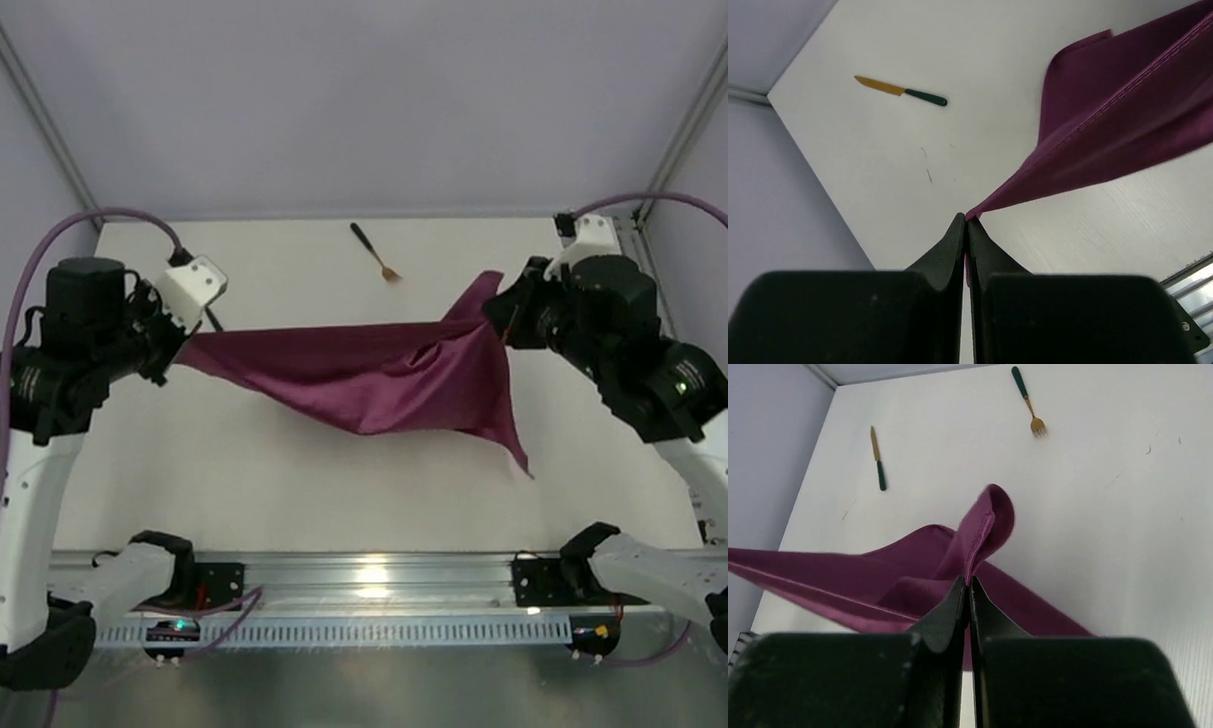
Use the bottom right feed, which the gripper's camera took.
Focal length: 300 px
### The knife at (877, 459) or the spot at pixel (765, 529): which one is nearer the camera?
the knife at (877, 459)

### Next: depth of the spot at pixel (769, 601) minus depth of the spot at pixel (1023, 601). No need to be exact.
253 mm

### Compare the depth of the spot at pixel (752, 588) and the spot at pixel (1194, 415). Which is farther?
the spot at pixel (752, 588)

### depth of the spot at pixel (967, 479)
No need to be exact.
556 mm

